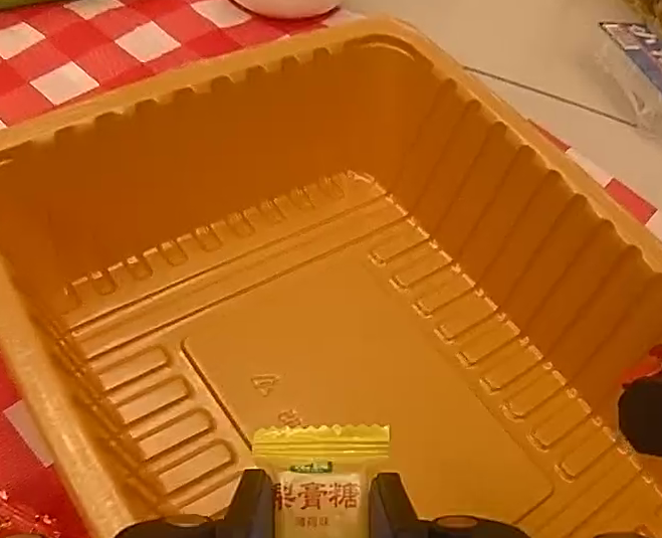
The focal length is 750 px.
depth diff the surface at 89,41 - the surface at 254,77 (metres):
0.10
the surface at 437,406 observed depth (metres):
0.28
the surface at 476,332 observed depth (metres):
0.30
depth of the surface at 63,104 (metres):
0.36
dist the surface at 63,104 to the surface at 437,406 (metres):
0.24
